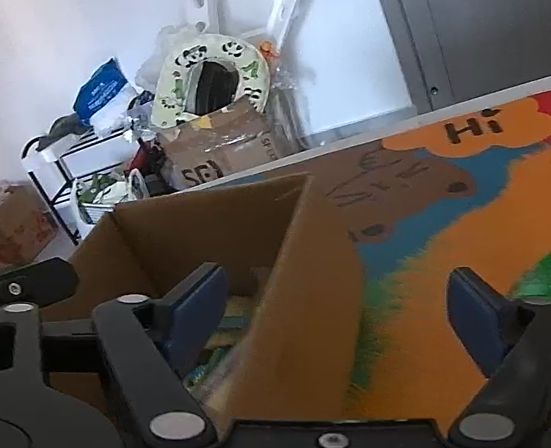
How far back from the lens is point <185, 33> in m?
1.59 m
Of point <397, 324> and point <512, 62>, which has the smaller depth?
Point <397, 324>
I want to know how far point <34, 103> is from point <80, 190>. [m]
0.59 m
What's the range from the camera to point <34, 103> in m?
2.18 m
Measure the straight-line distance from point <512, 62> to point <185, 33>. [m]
1.21 m
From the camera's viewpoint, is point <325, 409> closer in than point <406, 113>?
Yep
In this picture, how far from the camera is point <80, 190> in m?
1.93 m
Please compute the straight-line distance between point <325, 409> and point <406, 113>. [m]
1.86 m
